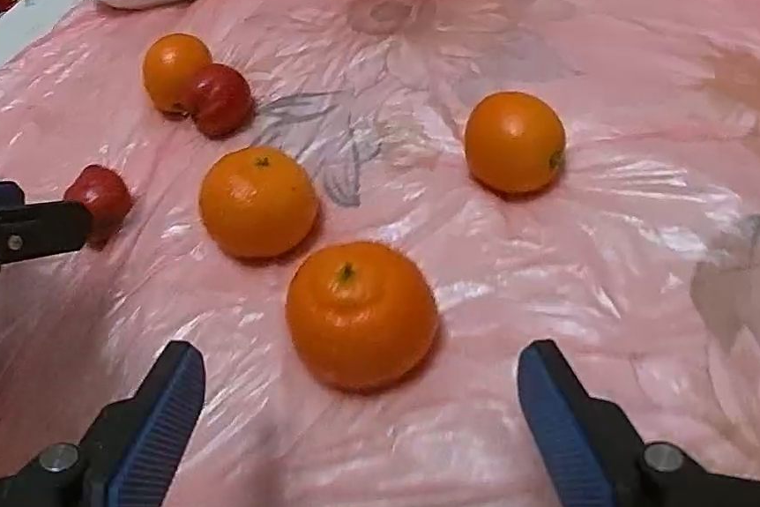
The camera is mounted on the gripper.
Poking the red round fruit at pixel 217,96 so it moves toward the image's vertical centre line: right or left side?
left
Using a heat-style depth colormap where near is light and far is dark, would the red round fruit at pixel 217,96 or the orange at pixel 364,319 be the darker patch? Answer the orange at pixel 364,319 or the red round fruit at pixel 217,96.
the red round fruit
If the camera's near clipping plane were pushed steadily outward, which of the red round fruit at pixel 217,96 or the orange at pixel 364,319 would get clipped first?
the orange
If this photo were printed on clear film and viewed from the front, would the red round fruit at pixel 217,96 be on the left or right of the orange at pixel 364,319?
left
Zoomed in at the bottom of this image and scrolling up, which of the red round fruit at pixel 217,96 or the orange at pixel 364,319 comes into view first?
the orange
